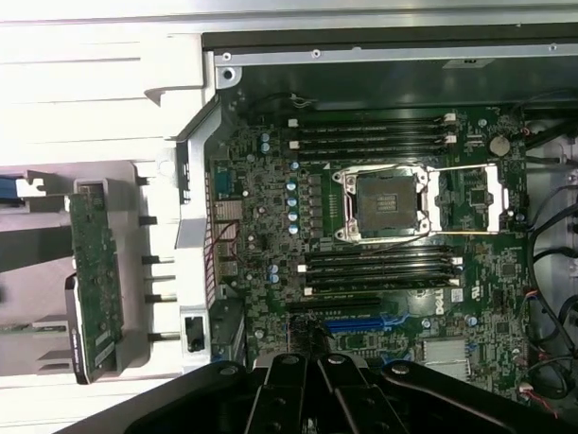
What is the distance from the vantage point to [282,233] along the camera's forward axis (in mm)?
358

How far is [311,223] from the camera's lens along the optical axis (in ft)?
1.167

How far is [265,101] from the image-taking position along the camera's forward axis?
11.91 inches

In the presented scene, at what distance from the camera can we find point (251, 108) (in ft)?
1.042

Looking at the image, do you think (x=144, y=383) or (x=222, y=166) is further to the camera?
(x=144, y=383)

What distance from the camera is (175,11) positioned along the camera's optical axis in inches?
14.49

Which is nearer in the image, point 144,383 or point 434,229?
point 434,229

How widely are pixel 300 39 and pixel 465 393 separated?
0.188 meters

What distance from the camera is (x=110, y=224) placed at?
36.6 cm

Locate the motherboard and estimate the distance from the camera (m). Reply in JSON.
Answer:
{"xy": [387, 272], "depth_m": 0.360}

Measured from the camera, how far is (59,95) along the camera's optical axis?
1.209 feet

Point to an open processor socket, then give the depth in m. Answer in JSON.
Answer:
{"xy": [381, 204], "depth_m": 0.358}

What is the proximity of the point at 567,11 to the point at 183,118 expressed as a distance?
406 millimetres

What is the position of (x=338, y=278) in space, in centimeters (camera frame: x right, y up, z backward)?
(4.7, -5.9, -35.8)

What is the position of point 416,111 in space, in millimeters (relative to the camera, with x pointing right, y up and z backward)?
(122, 101, -355)

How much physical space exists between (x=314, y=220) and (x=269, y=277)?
7.0cm

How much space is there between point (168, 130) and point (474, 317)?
324 mm

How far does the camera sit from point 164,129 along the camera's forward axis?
0.212 m
